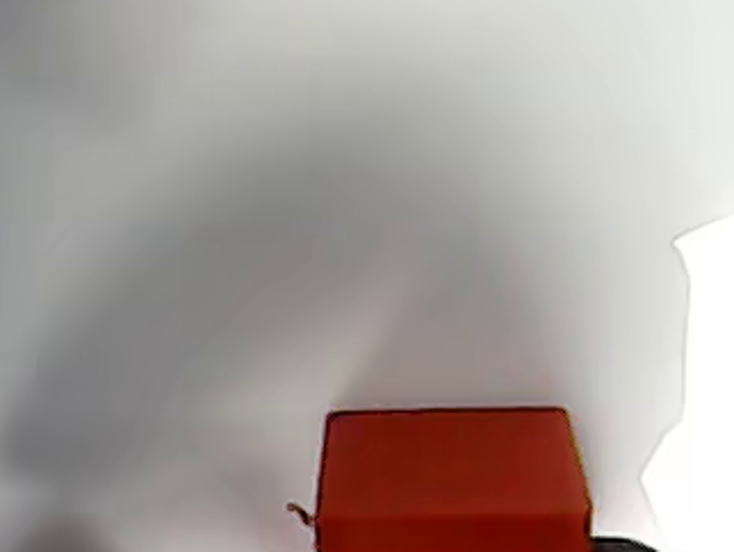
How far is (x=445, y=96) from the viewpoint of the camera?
0.368ft

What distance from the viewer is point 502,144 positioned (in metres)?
0.113

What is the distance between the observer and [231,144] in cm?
11.2

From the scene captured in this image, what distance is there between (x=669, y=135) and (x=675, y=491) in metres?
0.035

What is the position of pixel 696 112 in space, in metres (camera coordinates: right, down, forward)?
(0.031, -0.015, 0.113)

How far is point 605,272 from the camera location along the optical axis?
0.116 m

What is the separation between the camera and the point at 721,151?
0.374ft

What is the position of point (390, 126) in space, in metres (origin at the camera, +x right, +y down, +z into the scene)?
(0.002, -0.013, 0.113)

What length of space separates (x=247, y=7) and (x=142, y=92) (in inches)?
0.48

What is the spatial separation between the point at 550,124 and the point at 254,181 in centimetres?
2.7

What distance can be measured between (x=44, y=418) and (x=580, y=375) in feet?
0.168

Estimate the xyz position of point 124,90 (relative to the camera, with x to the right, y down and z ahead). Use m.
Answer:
(-0.022, -0.017, 0.110)

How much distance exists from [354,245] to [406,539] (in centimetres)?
3.2

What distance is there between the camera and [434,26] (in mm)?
111

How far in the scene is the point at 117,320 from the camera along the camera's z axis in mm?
115

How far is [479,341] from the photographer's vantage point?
0.117m

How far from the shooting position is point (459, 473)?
0.331ft
